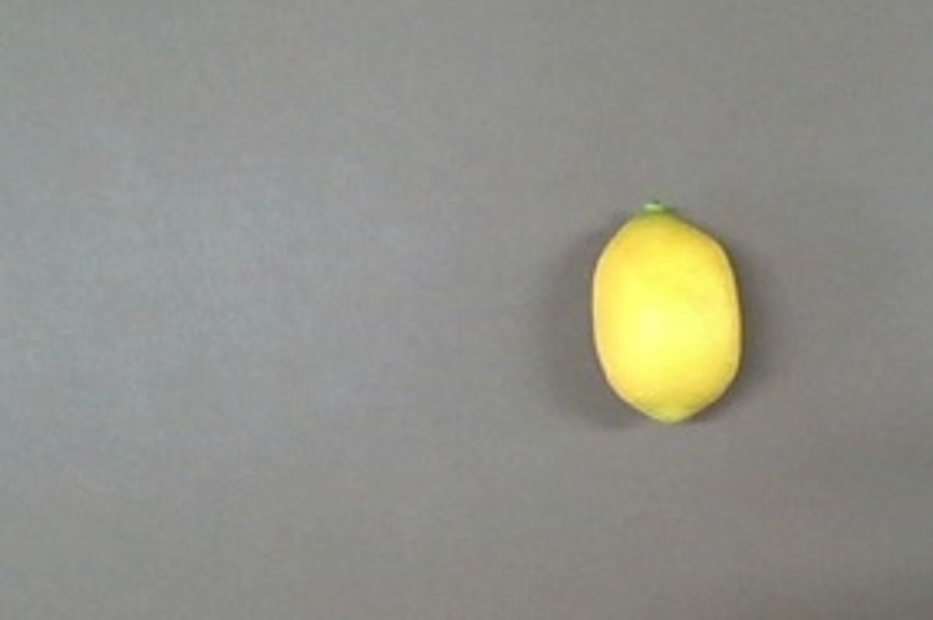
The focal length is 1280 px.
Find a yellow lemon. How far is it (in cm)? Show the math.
Pixel: (667, 318)
Edge pixels: (667, 209), (667, 420)
Span in the image = 420 - 209 = 211 px
Physical span ≈ 8.6 cm
Depth = focal length · physical span / span in the image = 1280 · 8.6 / 211 = 52.2 cm
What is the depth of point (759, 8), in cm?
56.4
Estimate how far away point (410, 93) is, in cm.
56.9
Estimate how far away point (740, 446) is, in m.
0.574
